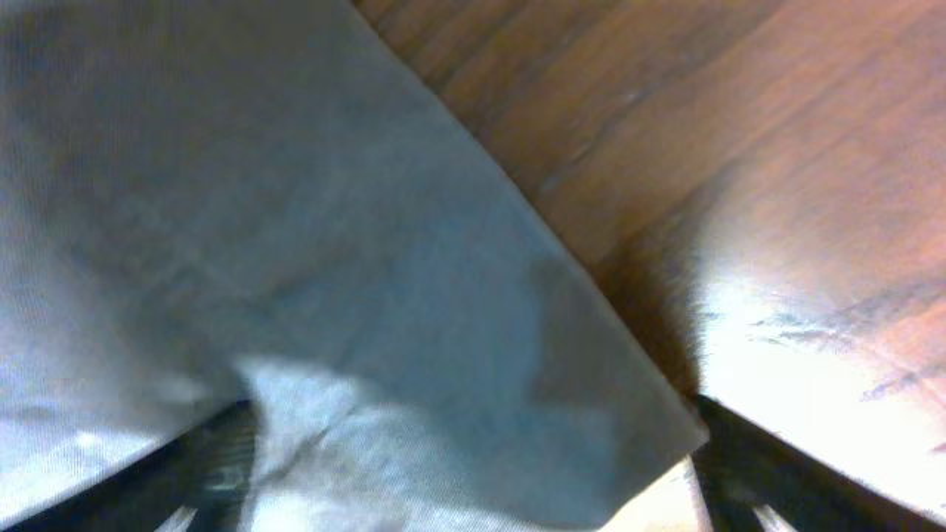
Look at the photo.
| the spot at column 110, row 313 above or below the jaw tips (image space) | above |
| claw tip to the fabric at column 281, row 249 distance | 5.1 cm |
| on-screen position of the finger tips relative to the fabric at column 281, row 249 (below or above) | below |
